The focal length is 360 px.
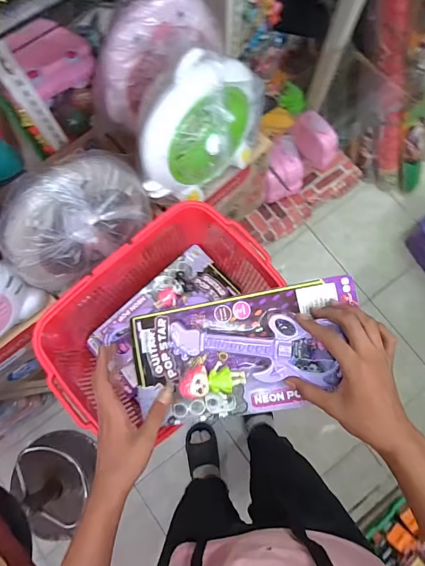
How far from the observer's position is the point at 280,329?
0.459 meters

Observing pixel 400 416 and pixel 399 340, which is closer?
pixel 400 416

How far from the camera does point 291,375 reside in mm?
452

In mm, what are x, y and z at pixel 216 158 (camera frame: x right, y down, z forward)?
(7, -224, 641)

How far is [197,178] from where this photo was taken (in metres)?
0.671

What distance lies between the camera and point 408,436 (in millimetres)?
382

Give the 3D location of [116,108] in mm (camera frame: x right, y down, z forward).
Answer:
(-179, -324, 663)

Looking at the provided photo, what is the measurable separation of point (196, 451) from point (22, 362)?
0.764m

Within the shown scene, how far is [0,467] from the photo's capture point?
52.37 inches

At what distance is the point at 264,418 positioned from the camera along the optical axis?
1.332 meters

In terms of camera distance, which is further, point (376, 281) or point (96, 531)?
point (376, 281)

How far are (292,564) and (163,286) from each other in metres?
0.520

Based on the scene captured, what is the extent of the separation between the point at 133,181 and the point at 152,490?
1.201 metres

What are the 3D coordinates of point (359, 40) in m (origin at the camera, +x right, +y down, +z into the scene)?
(0.479, -0.788, 1.161)

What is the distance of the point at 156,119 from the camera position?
22.55 inches

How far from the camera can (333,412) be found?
1.370 feet

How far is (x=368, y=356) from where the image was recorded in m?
0.399

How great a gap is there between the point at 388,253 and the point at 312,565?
1376mm

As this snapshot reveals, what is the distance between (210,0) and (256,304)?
28.48 inches

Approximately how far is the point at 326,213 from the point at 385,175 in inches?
11.18

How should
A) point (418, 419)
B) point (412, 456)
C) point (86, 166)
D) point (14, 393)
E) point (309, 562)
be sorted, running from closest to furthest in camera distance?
point (412, 456)
point (309, 562)
point (86, 166)
point (14, 393)
point (418, 419)

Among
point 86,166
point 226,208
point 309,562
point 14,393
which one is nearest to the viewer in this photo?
point 309,562

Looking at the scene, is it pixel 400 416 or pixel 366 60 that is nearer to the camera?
pixel 400 416
